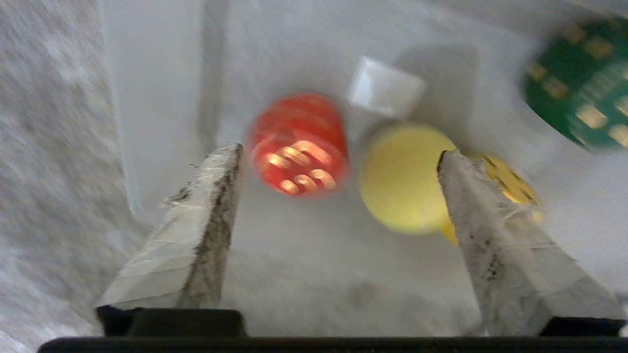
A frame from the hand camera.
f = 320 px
Check if point (524,169) is closer to camera than point (279,174). (yes/no) -> no
I'd like to know the distance between point (524,169) and point (337,123). -> 13.5 cm
How far away does point (491,144) sit from the point where this was shot? -> 20.5 cm
Let me check the distance from point (491,144) to point (279,174). -> 14.0 cm
Point (310,16) — depth? -> 17.2 cm
Depth reading at point (349,42)? -> 17.7 cm
